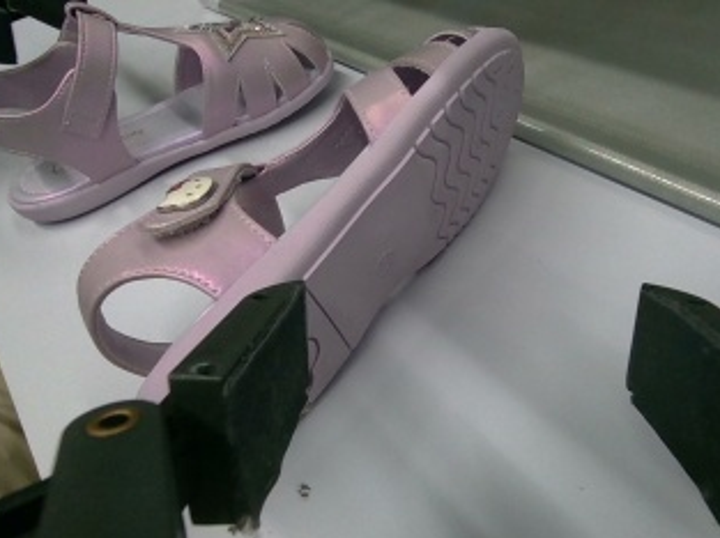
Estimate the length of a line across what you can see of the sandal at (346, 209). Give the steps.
Real size ≈ 15.9 cm
Endpoints: (144, 374), (520, 68)
Size in pixels = √((520 - 144)² + (374 - 68)²) = 485 px
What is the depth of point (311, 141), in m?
0.18
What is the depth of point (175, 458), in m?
0.07
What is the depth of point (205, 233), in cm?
13.4
